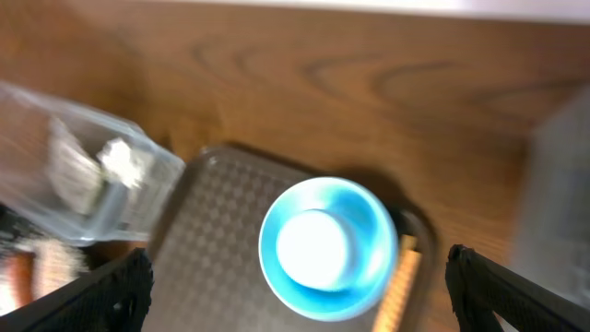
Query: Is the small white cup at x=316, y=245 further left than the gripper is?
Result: nope
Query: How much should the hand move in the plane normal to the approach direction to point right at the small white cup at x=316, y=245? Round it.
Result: right by 2cm, then down by 8cm
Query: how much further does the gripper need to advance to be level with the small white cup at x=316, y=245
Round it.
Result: 11cm
